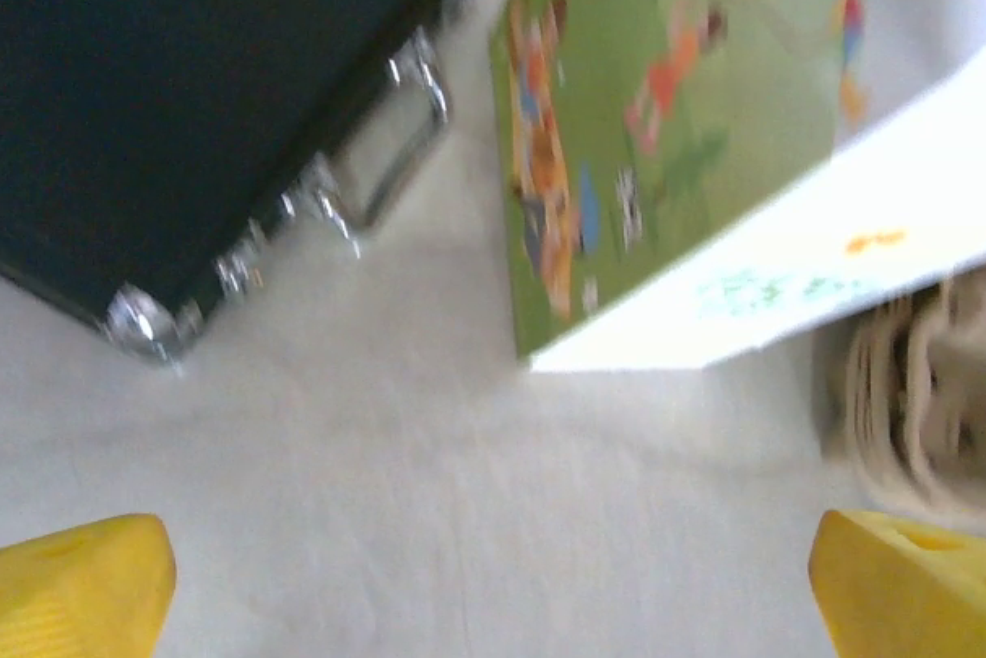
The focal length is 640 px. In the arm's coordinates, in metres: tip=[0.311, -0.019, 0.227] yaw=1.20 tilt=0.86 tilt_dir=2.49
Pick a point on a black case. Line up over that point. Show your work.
Black case: at (171, 60)
Going straight down, the gripper lands at: (341, 546)
Offset right in the image ~ -0.090 m
Offset up in the image ~ 0.186 m
Image right, in the arm's axes = (cos(yaw), sin(yaw)) = (cos(1.20), sin(1.20)) = (0.362, 0.932)
Image up, in the arm's axes = (-sin(yaw), cos(yaw)) = (-0.932, 0.362)
Move = offset right * image right + offset up * image up = -0.090 * (0.362, 0.932) + 0.186 * (-0.932, 0.362) = (-0.206, -0.017) m
New position = tip + move = (0.311, -0.019) + (-0.206, -0.017) = (0.105, -0.036) m
Distance to move = sqrt((-0.206)**2 + (-0.017)**2) = 0.207 m
Lined up to begin with (within 0.02 m)? 0.207 >= 0.02, so no
